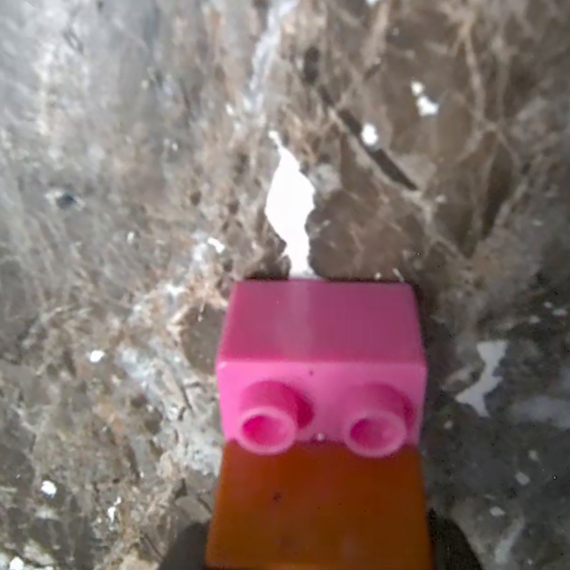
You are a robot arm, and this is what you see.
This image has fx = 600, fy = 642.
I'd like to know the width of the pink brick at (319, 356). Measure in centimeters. About 3 cm across.
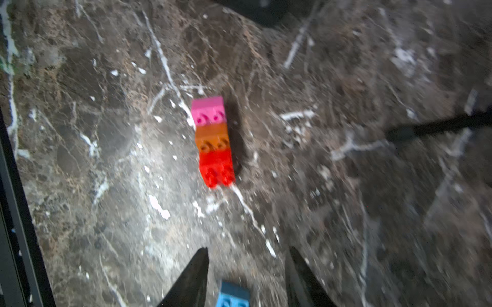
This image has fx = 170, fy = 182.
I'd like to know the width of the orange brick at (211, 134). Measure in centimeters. About 3 cm across.
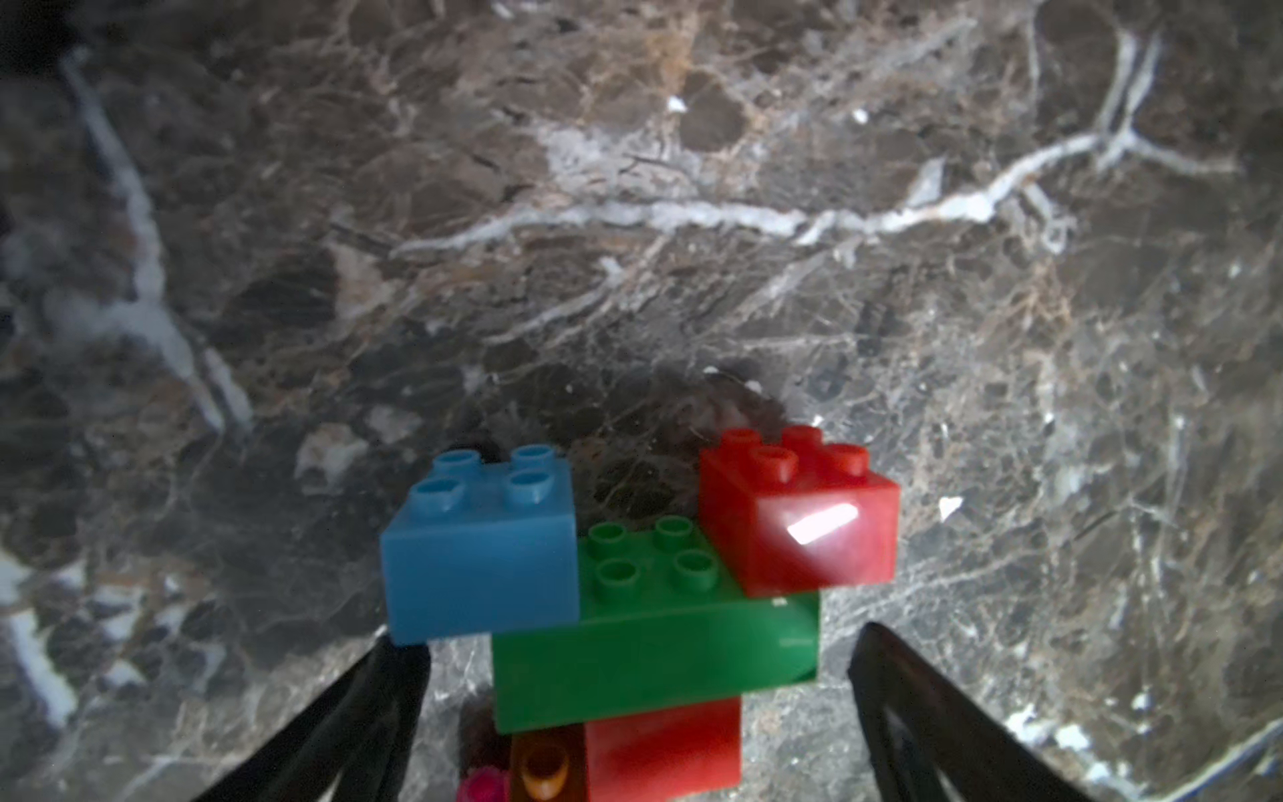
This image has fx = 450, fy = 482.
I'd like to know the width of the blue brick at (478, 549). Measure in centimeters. About 3 cm across.
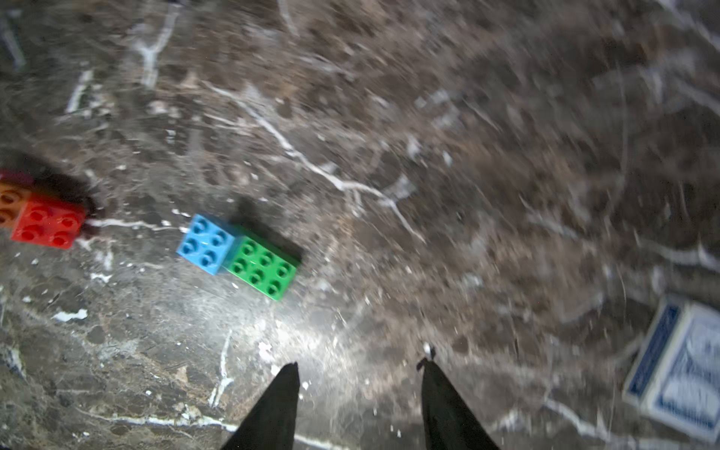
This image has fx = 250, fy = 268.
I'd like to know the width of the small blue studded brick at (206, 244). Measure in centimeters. About 3 cm across.
